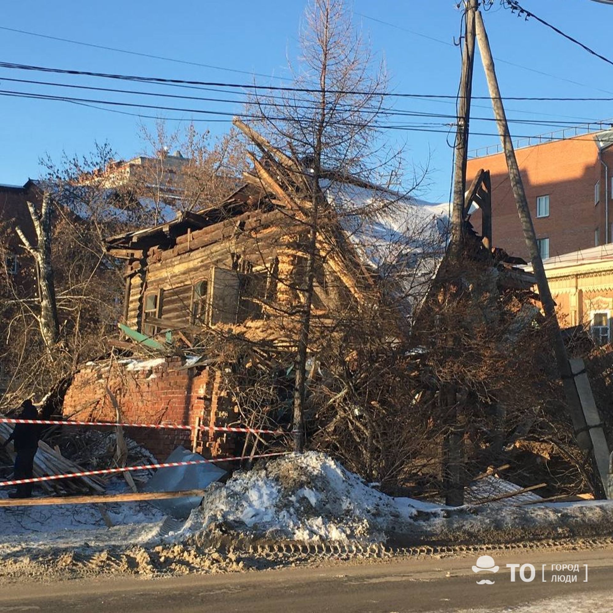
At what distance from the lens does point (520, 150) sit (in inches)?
2063

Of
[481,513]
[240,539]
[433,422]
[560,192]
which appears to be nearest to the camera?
[240,539]

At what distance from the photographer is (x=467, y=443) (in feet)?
36.4

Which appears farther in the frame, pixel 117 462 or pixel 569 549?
pixel 117 462

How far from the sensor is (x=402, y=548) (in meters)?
7.88

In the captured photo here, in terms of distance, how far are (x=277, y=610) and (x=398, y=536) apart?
9.82 feet

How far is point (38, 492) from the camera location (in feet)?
33.9

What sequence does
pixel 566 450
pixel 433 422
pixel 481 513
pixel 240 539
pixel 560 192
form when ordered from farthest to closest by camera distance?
pixel 560 192, pixel 566 450, pixel 433 422, pixel 481 513, pixel 240 539

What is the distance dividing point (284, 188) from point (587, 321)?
27.8 ft

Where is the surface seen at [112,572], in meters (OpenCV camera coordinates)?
(-1.77, 2.42, 6.48)

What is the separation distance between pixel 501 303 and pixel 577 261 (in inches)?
743

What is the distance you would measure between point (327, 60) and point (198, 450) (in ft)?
20.4

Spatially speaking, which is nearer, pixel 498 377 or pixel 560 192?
pixel 498 377

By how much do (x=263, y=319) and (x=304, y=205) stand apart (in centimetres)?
196

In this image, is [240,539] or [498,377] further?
[498,377]

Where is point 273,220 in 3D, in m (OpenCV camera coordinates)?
(-0.46, -1.22, 10.02)

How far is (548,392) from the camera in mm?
12508

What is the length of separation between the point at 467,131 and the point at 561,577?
7.77m

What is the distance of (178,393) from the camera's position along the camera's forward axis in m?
12.0

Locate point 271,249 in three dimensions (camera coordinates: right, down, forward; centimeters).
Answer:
(-53, -86, 1062)

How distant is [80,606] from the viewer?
5430mm

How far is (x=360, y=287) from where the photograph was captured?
9.86 m

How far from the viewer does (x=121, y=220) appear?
34.2 m
